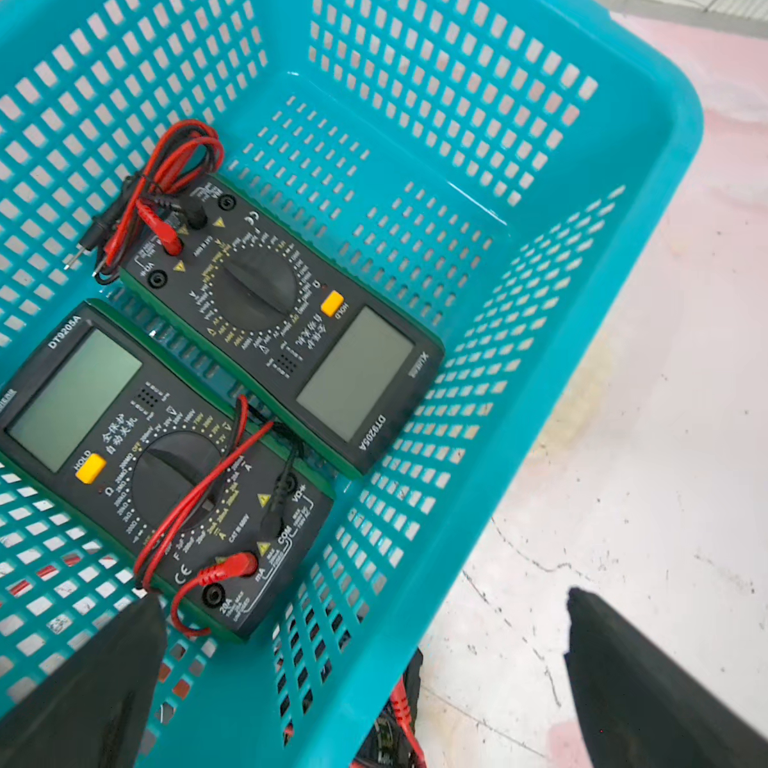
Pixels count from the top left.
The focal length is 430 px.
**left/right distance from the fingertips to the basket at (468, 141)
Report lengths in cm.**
6.5 centimeters to the right

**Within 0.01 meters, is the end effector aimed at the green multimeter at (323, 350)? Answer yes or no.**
no

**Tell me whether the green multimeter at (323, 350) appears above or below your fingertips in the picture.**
above

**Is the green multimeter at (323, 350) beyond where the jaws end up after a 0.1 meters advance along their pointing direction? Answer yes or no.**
yes

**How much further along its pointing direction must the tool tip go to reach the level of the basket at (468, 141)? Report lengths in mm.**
234 millimeters

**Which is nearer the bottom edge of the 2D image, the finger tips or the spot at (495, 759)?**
the spot at (495, 759)

